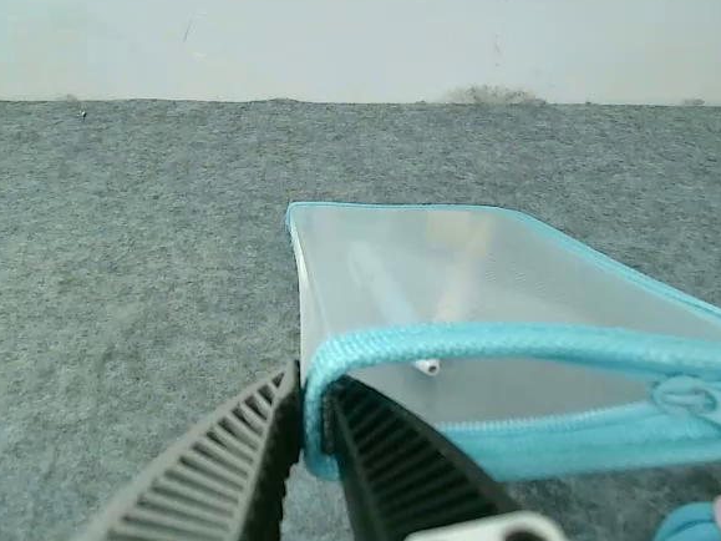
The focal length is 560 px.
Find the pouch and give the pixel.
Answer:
(491,296)

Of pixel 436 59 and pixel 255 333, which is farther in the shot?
pixel 436 59

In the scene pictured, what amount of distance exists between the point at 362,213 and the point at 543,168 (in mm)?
131

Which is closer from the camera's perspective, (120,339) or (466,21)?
(120,339)

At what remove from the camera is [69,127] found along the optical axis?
1.423 feet

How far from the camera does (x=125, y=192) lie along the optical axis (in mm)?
368

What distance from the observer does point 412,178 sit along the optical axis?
373mm

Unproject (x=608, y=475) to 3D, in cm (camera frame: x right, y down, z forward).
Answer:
(9.6, 7.9, 21.5)

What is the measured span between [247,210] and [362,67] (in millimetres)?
163

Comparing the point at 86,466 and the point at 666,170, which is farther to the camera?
the point at 666,170

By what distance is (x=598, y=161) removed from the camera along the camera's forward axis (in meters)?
0.381

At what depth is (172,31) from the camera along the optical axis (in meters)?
0.427

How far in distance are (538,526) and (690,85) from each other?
45.8 cm

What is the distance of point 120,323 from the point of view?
0.283 meters

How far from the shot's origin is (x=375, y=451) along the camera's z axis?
9.9 centimetres

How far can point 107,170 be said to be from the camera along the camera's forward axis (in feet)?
1.275

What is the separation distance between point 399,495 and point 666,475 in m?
0.174

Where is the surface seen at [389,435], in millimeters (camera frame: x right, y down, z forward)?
(5, 30, 103)
